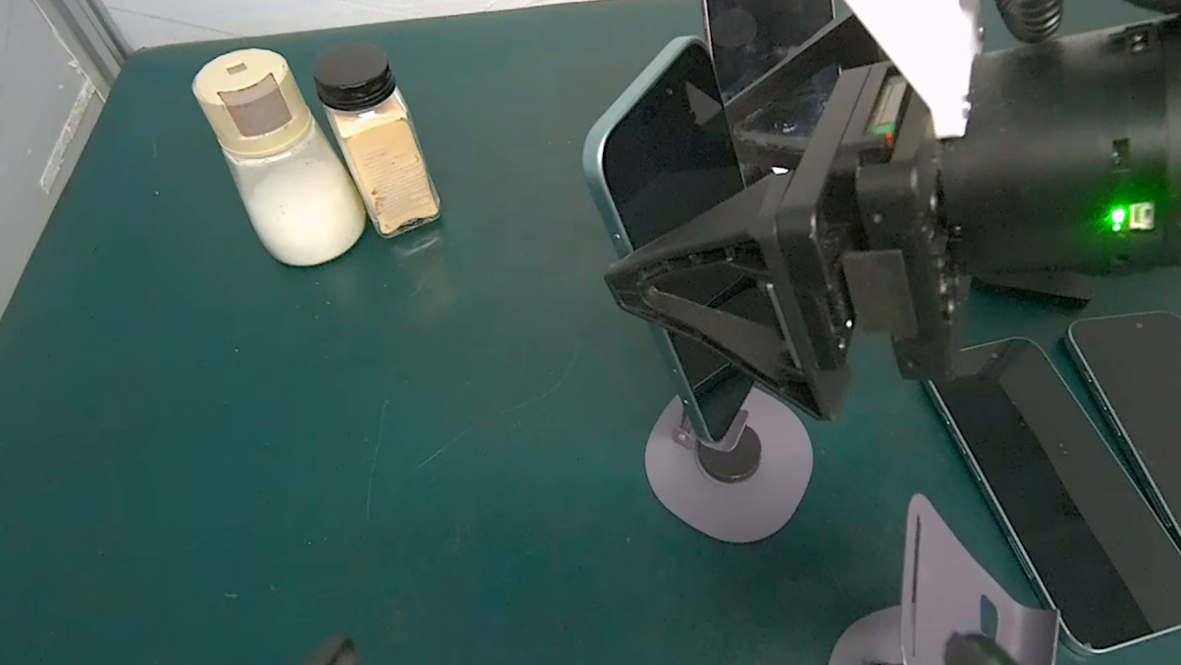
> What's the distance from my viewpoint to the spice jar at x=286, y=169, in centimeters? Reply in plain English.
Relative to the camera, the spice jar at x=286, y=169 sits at a depth of 37.9 centimeters.
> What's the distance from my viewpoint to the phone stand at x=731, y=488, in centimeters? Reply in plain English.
Relative to the camera, the phone stand at x=731, y=488 sits at a depth of 33.4 centimeters.
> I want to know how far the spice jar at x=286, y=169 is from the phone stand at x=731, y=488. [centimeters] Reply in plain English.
Straight-line distance, the spice jar at x=286, y=169 to the phone stand at x=731, y=488: 29.9 centimeters.
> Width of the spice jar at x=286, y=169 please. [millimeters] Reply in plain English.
To grasp the spice jar at x=286, y=169, the gripper must open about 54 millimeters.
